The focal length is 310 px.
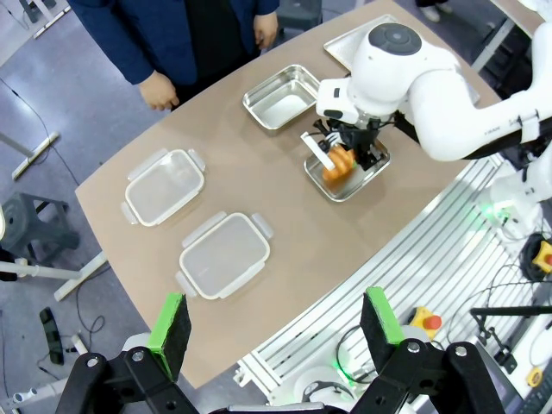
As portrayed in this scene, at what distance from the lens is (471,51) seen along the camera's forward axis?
6.275 ft

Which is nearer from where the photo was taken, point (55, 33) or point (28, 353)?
point (28, 353)

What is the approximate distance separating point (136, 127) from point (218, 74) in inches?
43.06

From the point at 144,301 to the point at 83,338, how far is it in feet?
4.089

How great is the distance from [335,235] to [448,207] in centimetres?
42.1

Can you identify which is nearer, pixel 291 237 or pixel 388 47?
pixel 388 47

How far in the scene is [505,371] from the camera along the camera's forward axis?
665 mm

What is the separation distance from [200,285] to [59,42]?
9.007 ft

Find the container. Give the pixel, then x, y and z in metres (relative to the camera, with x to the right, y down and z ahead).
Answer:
[367,180], at (0.199, -0.067, 0.657)

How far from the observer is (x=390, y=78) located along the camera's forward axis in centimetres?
37.7

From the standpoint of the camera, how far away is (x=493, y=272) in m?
0.789

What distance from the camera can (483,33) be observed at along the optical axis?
198.0cm

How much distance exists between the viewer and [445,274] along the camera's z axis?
79.5cm

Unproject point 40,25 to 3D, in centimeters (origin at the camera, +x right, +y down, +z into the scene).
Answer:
(-234.4, -185.9, 206.0)

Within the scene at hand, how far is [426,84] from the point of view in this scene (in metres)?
0.369

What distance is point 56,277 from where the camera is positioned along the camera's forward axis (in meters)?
1.269

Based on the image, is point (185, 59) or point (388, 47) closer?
point (388, 47)

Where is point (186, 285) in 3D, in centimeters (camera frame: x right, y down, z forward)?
(-20.0, 16.7, 67.1)
